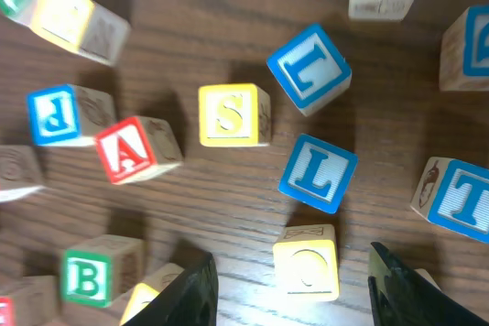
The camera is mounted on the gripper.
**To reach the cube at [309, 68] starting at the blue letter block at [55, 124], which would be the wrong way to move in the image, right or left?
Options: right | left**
left

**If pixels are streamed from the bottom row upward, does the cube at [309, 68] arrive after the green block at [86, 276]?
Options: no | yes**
yes

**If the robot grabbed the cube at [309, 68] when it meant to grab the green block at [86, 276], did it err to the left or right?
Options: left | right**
right

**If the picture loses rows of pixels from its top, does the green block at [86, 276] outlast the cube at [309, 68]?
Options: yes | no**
yes

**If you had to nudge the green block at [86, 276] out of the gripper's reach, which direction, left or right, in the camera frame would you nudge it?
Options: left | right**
left

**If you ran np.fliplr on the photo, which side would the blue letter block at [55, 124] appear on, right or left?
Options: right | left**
right

